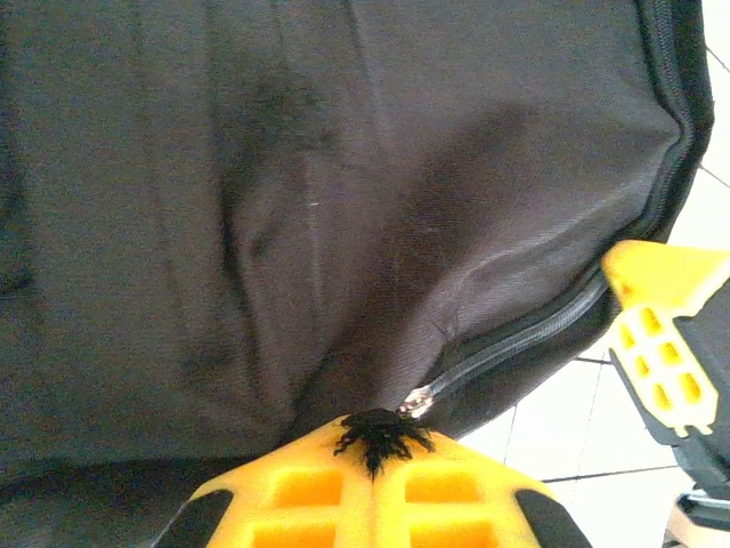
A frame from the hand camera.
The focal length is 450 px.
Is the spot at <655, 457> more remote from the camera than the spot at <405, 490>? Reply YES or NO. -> YES
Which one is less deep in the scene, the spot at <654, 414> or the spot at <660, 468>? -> The spot at <654, 414> is the nearer one.
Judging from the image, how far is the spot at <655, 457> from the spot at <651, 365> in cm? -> About 37.7 cm apart.
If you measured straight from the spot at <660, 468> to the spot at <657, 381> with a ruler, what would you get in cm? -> I get 39.4 cm.
